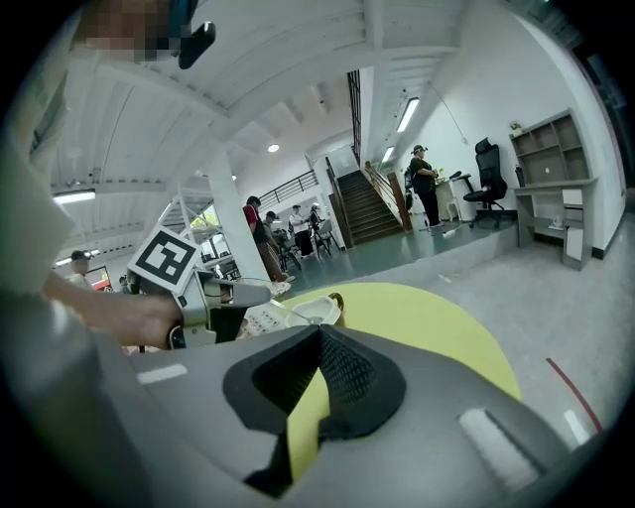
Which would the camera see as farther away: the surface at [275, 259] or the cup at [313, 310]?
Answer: surface at [275, 259]
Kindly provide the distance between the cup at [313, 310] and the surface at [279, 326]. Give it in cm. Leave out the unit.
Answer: 8.0
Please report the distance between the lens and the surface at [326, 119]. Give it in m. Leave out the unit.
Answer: 5.304
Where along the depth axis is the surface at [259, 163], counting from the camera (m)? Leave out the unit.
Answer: 6.437
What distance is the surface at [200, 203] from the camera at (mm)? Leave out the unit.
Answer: 1610
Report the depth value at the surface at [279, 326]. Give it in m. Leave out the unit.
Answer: 0.266
